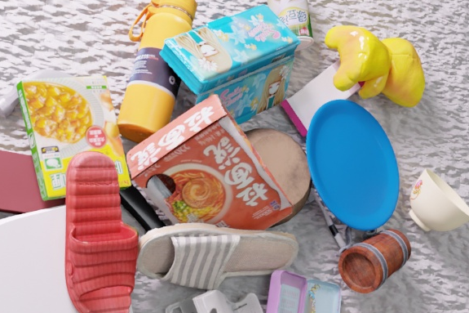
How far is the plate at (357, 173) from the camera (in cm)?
124.7
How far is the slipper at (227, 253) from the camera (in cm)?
113.0
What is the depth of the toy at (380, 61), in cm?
127.8
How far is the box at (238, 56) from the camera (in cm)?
114.4
